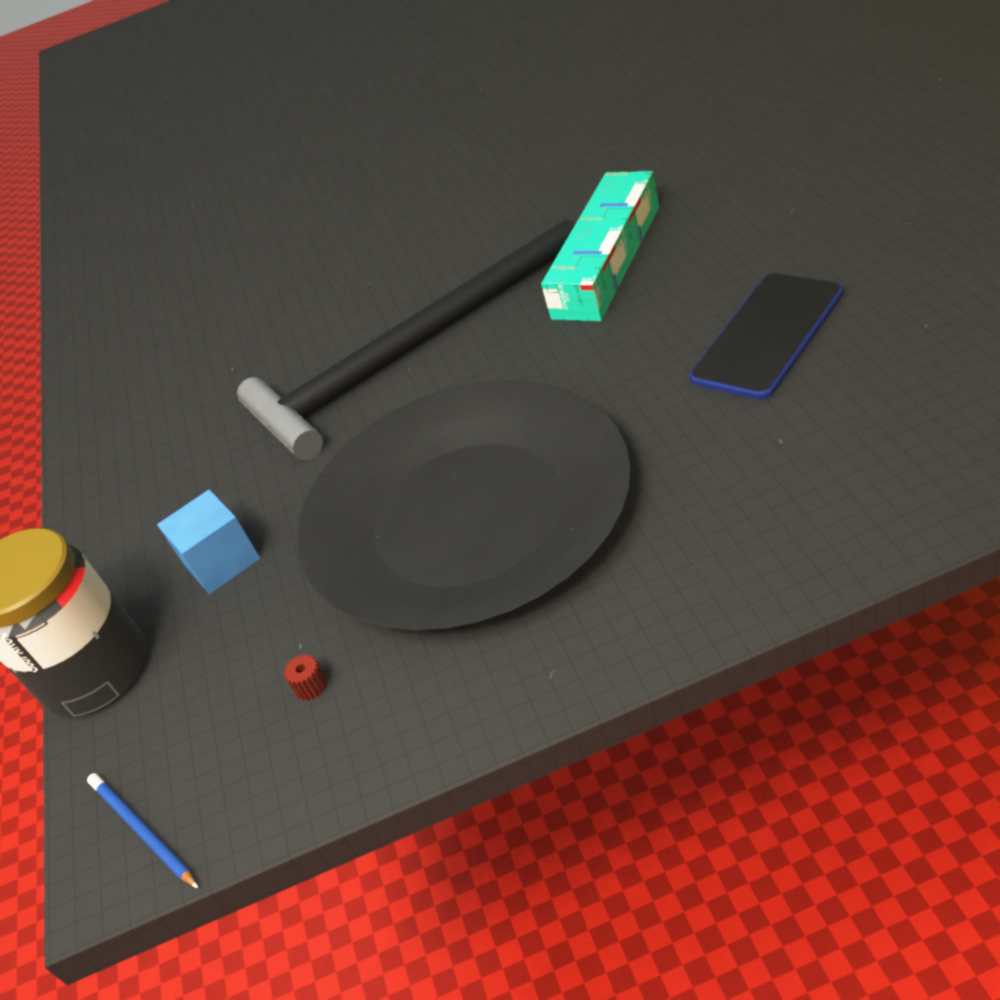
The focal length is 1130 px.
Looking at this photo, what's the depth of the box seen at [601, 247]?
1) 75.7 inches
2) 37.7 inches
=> 2
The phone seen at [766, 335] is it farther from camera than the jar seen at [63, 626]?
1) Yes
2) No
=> 1
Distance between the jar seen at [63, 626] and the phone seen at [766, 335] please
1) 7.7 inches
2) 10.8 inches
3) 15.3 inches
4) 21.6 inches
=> 4
